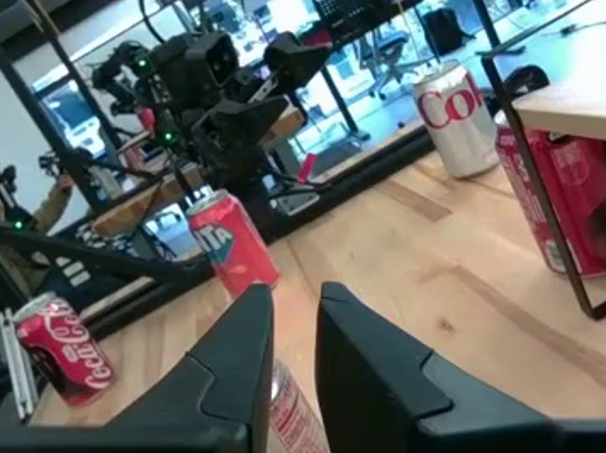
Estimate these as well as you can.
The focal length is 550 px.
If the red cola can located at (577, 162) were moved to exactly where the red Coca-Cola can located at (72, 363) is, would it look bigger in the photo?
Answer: no
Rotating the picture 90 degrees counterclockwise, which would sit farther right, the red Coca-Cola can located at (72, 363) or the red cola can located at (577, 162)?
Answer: the red Coca-Cola can
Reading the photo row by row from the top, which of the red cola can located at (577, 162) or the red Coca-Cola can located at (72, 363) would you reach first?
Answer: the red cola can
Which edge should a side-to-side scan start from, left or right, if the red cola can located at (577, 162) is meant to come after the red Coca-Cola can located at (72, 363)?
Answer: left
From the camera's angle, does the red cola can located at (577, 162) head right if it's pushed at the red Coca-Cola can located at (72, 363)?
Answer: no
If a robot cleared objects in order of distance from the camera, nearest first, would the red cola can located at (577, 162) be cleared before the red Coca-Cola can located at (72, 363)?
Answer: yes
